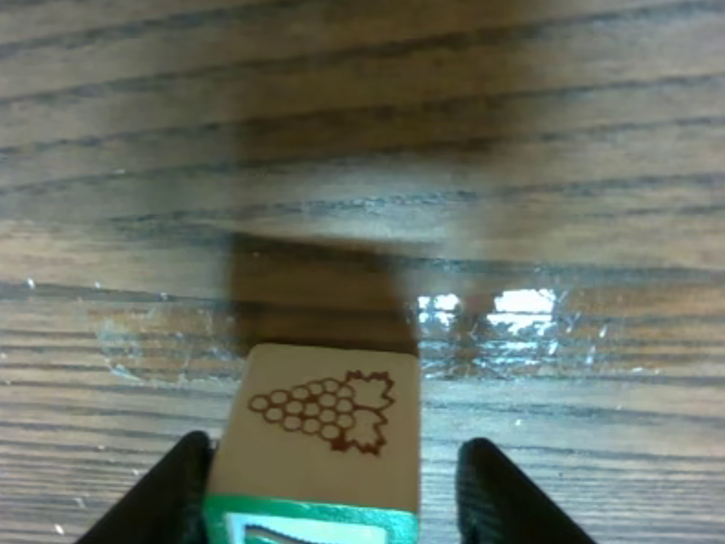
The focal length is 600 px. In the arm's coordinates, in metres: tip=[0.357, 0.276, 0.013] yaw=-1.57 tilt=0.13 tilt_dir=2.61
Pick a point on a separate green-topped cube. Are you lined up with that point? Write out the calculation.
Separate green-topped cube: at (312, 504)
Spot straight below the gripper: (352, 466)
Offset right in the image ≈ -0.004 m
Offset up in the image ≈ 0.010 m (as if seen from straight overhead; perspective puts the point's pixel below the landing spot)
Image right, in the arm's axes = (cos(yaw), sin(yaw)) = (cos(-1.57), sin(-1.57)) = (0.001, -1.000)
Image up, in the arm's axes = (-sin(yaw), cos(yaw)) = (1.000, 0.001)
Move = offset right × image right + offset up × image up = -0.004 × (0.001, -1.000) + 0.010 × (1.000, 0.001) = (0.010, 0.004) m
Goal = tip + move = (0.357, 0.276) + (0.010, 0.004) = (0.367, 0.280) m
Distance to move = √(0.010² + 0.004²) = 0.011 m
Lined up (within 0.02 m)? 0.011 < 0.02, so yes
